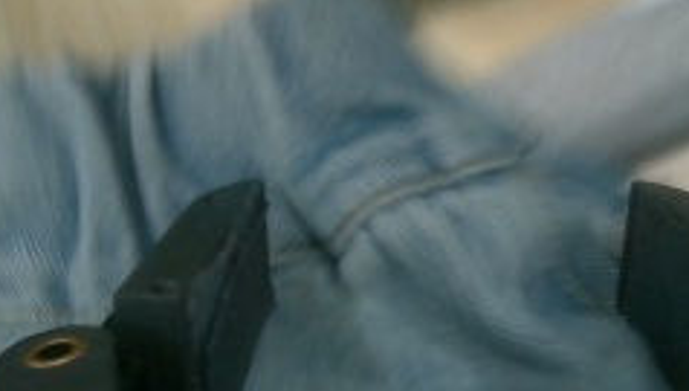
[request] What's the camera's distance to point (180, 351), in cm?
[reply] 7.0 cm.
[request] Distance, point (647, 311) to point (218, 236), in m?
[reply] 0.062 m.
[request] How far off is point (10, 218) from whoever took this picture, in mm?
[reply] 206 mm.
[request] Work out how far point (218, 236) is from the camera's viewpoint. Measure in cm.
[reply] 8.2 cm.
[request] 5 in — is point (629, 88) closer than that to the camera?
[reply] No.
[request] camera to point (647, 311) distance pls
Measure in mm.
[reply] 90 mm.
